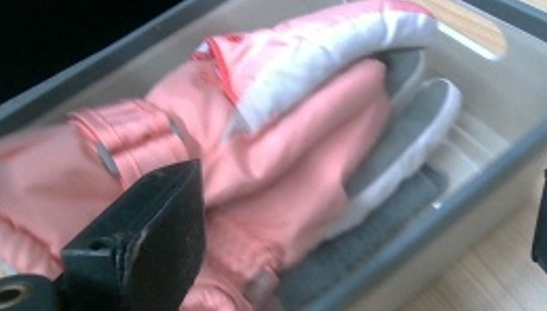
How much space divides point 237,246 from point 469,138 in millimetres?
157

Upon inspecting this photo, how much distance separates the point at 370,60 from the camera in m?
0.192

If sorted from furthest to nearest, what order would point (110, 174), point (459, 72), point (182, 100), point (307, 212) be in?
1. point (459, 72)
2. point (307, 212)
3. point (182, 100)
4. point (110, 174)

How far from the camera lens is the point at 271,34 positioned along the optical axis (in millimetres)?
187

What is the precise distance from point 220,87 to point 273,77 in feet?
0.069

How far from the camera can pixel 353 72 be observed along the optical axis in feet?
0.615

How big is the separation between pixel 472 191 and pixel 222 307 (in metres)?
0.095

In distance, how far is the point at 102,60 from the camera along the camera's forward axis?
0.263m

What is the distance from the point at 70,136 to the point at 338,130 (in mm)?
99

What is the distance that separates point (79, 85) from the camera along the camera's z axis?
0.264 metres

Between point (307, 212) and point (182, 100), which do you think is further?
point (307, 212)

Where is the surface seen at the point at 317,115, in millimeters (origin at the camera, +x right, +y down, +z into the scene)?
(18, -15, 178)

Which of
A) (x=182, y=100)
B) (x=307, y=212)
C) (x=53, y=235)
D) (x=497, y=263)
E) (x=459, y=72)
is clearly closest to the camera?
(x=53, y=235)

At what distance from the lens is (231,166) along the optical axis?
159mm

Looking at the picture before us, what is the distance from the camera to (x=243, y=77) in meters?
0.180

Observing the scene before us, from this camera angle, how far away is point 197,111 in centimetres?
16.1

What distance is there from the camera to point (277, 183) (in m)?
0.184

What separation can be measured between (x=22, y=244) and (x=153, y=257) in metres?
0.067

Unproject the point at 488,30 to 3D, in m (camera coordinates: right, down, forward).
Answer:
(0.109, -0.063, 0.223)

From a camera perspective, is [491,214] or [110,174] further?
[491,214]

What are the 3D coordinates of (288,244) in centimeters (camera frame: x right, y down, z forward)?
(0.6, 3.5, 18.3)

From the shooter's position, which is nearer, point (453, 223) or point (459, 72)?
point (453, 223)

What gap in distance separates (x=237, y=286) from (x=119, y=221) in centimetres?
12.2
